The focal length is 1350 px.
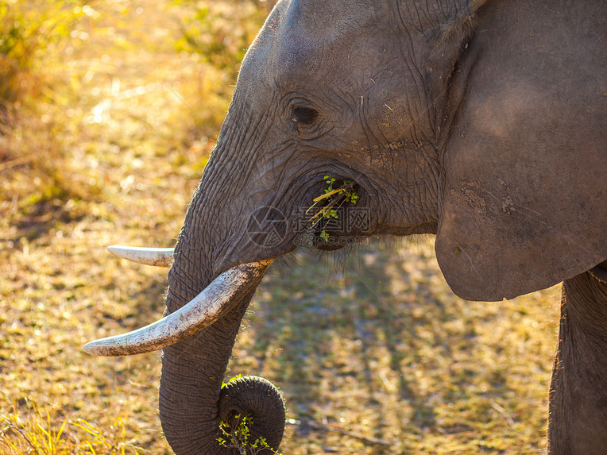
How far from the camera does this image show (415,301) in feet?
35.2

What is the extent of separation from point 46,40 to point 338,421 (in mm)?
7381

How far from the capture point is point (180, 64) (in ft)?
59.2

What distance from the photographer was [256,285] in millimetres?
5434

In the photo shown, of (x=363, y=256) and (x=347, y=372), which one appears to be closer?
(x=347, y=372)

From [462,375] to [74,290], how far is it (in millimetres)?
3019

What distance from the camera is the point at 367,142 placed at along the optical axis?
4902mm

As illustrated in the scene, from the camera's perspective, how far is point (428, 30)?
15.1 feet

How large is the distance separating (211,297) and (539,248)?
4.18ft

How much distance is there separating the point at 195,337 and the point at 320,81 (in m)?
1.25

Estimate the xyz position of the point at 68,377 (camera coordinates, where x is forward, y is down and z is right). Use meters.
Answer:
(8.34, 0.92, -1.44)

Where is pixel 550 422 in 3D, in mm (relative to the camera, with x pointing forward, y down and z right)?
(6340, 912, 1159)

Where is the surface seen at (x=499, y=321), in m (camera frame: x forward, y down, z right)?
(10.28, 0.72, 1.49)

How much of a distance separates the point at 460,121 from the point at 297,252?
4.00 feet

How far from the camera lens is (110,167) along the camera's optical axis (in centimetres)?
1369

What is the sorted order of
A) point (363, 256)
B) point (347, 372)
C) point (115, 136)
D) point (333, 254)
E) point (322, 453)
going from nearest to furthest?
1. point (333, 254)
2. point (322, 453)
3. point (347, 372)
4. point (363, 256)
5. point (115, 136)

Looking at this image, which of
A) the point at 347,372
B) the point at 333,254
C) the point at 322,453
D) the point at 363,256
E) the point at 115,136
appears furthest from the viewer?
the point at 115,136

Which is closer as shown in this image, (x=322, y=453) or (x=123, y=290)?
(x=322, y=453)

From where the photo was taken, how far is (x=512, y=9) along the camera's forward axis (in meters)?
4.34

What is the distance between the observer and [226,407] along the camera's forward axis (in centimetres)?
558

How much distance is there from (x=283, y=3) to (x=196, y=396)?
5.26ft

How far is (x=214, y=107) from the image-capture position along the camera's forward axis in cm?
1512
